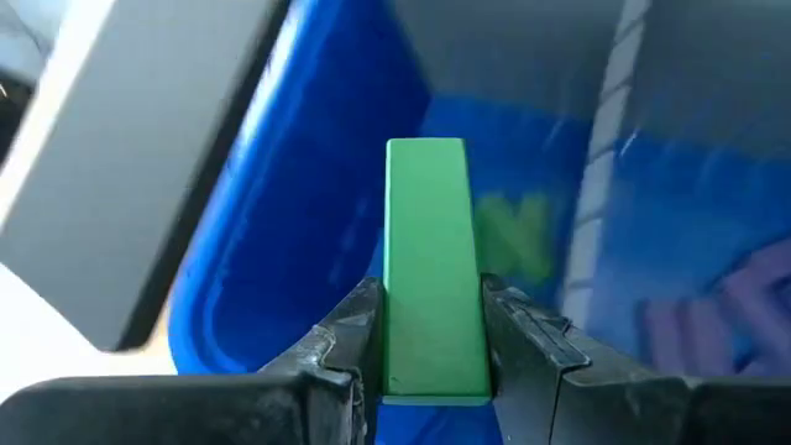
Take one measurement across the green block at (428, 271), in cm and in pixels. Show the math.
True size ≈ 2.3 cm
Edges: (384, 271), (477, 271)
Size in pixels = 477 - 384 = 93 px
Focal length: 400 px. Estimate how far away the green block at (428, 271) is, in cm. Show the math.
Distance = focal length × true size / size in pixels = 400 × 2.3 / 93 = 9.9 cm
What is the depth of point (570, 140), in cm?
37.2
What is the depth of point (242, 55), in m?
0.487
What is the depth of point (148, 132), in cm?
52.5
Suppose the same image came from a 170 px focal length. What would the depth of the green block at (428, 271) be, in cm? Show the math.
Distance = focal length × true size / size in pixels = 170 × 2.3 / 93 = 4.2 cm
